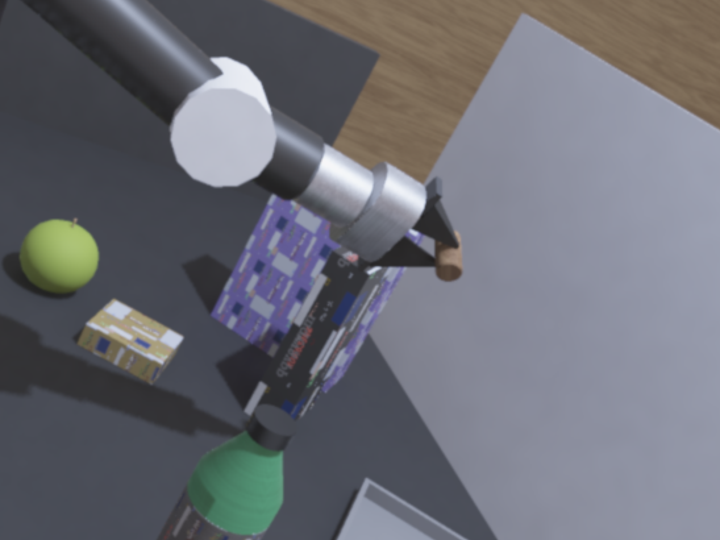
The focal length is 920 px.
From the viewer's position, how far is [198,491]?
0.581 metres

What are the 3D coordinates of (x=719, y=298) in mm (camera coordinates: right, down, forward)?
(406, 32, 1051)

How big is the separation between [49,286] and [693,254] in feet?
2.378

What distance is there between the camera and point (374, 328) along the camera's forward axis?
161.0cm

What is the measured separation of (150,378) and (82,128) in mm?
578

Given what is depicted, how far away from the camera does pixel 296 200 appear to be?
2.198 feet

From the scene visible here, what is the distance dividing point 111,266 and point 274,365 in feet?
0.864

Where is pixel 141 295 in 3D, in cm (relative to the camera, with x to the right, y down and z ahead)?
(-24.0, 2.8, 100.9)

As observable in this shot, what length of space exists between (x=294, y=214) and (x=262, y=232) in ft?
0.142

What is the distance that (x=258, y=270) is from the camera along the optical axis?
101.8cm

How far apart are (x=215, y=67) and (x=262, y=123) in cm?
5.1

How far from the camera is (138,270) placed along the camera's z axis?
1.057 meters

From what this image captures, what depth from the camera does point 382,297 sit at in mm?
988

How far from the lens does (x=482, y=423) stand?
1.320 m

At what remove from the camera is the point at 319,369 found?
2.914ft

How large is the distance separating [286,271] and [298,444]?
19.9cm

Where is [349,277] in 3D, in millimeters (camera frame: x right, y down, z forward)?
(-10, 7, 844)

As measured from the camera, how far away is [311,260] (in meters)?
0.996
